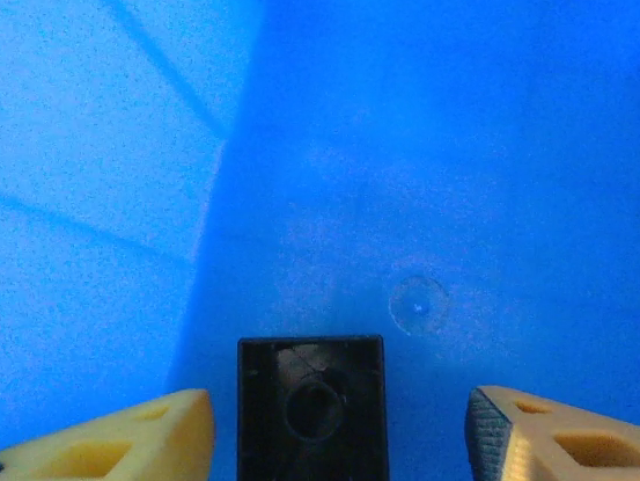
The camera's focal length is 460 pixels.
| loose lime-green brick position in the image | no loose lime-green brick visible |
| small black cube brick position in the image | (311, 412) |
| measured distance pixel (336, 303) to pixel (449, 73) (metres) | 0.074 |
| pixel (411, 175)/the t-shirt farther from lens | no t-shirt in this image |
